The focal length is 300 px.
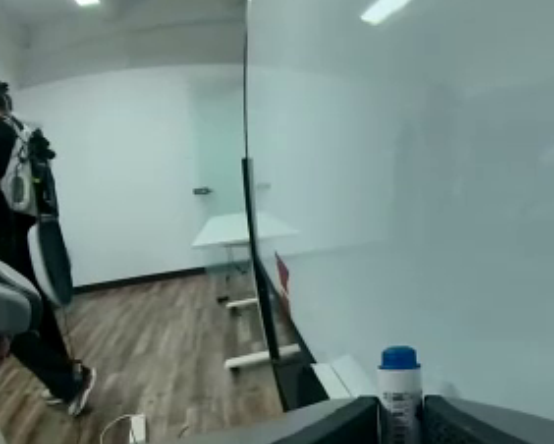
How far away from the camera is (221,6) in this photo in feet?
9.75

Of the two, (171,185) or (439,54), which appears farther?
(171,185)

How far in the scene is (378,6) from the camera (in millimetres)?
128

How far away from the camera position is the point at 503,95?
6.1 cm

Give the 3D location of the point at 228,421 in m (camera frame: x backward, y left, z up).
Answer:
(-1.343, 0.299, -0.930)

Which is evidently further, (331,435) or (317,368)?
(317,368)

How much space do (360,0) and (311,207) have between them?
171 mm

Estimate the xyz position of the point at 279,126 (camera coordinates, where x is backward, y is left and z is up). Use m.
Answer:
(-0.408, 0.000, 0.126)

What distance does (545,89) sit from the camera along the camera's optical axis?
4.8 centimetres

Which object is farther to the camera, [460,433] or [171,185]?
[171,185]

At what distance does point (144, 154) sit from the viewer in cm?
322.3

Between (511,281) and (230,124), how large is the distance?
10.555ft

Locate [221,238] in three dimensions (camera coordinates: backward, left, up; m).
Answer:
(-1.505, 0.266, -0.077)

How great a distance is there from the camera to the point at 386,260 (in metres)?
0.14

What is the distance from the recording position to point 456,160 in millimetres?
82

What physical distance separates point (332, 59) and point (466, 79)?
0.14 m

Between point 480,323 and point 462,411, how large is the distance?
1.19 inches

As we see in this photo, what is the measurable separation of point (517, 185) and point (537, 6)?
1.91 inches

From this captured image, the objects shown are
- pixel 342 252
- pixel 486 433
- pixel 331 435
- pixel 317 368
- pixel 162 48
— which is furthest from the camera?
pixel 162 48

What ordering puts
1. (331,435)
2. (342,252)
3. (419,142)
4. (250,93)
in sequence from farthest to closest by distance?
(250,93), (342,252), (419,142), (331,435)

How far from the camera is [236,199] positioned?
316.1 cm

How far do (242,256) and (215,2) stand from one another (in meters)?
2.61

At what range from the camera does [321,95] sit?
0.22 m
